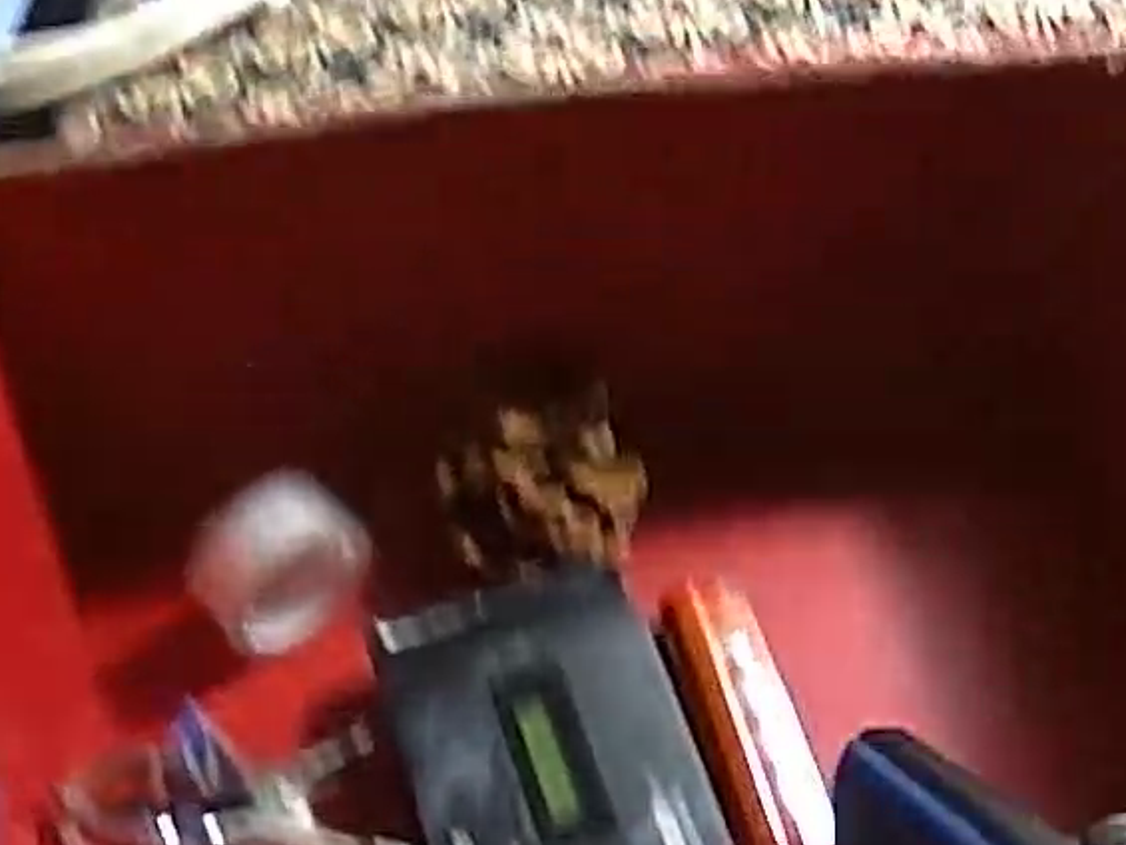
### In a photo editor, should I drag the tape roll left or right to bring it horizontally closer to the pine cone?
right

### Turn the photo upside down with a half-turn. Is the tape roll then to the right or left of the pine cone?
right

